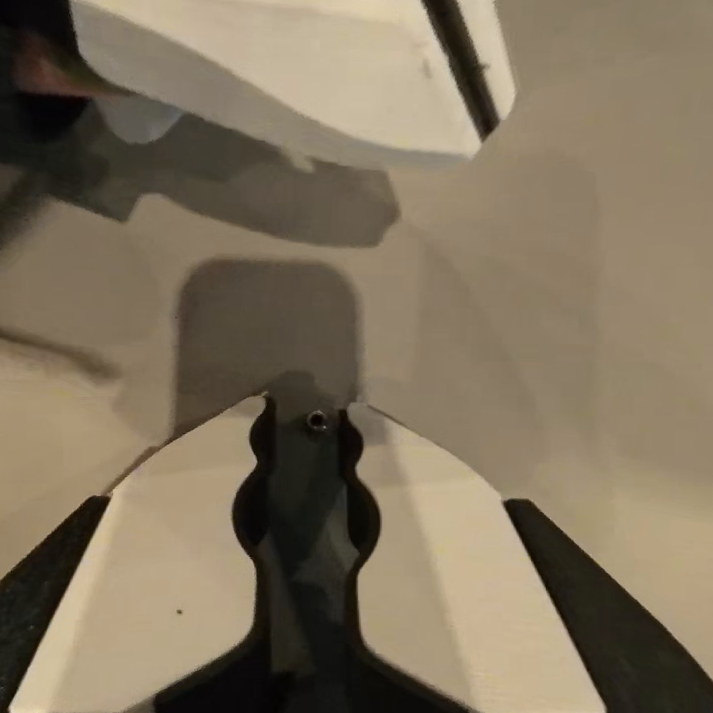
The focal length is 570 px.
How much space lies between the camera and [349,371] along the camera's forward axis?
15.4cm

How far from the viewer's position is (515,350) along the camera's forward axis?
0.166 m

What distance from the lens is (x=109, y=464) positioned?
0.436 ft

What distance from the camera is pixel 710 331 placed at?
0.180m

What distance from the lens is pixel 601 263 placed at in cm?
18.1

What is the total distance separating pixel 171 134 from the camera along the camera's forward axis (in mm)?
170

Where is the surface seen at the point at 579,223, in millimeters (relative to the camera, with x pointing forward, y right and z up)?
(185, 65, 36)

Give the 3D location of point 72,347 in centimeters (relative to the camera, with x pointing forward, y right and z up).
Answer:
(14.2, -7.4, 0.1)

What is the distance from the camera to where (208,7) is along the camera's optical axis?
7.2cm

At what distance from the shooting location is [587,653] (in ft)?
0.217

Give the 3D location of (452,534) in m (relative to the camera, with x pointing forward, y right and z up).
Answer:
(0.084, 0.014, -0.028)

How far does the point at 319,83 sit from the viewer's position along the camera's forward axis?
0.079 meters
